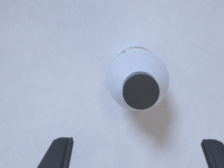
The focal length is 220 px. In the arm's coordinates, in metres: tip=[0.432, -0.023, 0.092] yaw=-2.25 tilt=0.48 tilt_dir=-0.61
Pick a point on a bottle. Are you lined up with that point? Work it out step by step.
Bottle: pixel (138, 80)
Spot straight below the gripper: (132, 95)
Error right in the image ≈ 0.005 m
Error up in the image ≈ 0.013 m
Image right, in the arm's axes = (cos(yaw), sin(yaw)) = (cos(-2.25), sin(-2.25)) = (-0.628, -0.778)
Image up, in the arm's axes = (-sin(yaw), cos(yaw)) = (0.778, -0.628)
Move = error right × image right + error up × image up = 0.005 × (-0.628, -0.778) + 0.013 × (0.778, -0.628) = (0.007, -0.012) m
Goal = tip + move = (0.432, -0.023) + (0.007, -0.012) = (0.439, -0.035) m
Length of the move = √(0.007² + (-0.012)²) = 0.014 m
Lined up (within 0.02 m)? 0.014 < 0.02, so yes
